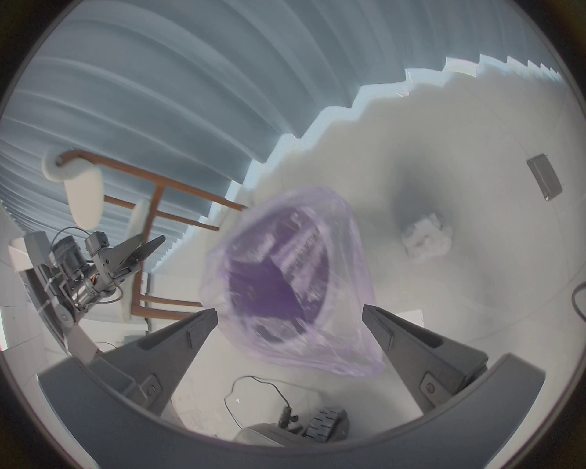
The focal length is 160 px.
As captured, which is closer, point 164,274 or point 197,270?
point 197,270

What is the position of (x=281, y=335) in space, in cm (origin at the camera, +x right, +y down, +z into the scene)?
(-1.5, 13.4, 18.9)

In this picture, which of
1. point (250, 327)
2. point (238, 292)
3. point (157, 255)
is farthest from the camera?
point (157, 255)

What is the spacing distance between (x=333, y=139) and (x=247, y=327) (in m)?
0.611

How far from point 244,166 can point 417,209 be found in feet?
2.409

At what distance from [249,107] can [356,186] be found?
504 mm

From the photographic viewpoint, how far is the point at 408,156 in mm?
337

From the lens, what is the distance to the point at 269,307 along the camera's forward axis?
0.741 feet

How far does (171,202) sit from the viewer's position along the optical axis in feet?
2.565

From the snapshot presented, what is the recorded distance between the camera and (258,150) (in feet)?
2.002

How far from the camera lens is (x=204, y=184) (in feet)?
2.484

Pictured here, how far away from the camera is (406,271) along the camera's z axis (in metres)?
0.299

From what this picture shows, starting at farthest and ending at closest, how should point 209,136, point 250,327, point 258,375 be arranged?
point 209,136
point 258,375
point 250,327

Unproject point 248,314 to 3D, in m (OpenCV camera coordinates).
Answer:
(-0.070, 0.127, 0.232)

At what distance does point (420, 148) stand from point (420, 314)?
1.362ft

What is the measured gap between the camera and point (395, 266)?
1.039ft

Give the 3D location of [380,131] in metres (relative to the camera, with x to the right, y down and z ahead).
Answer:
(0.276, -0.327, 0.401)

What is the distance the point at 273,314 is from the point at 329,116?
2.315ft

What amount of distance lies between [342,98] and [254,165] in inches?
20.20

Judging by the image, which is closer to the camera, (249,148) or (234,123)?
(234,123)

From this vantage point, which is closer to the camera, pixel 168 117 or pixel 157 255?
pixel 168 117

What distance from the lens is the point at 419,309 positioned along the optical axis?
26.0cm

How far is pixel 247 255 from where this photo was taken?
26.5cm
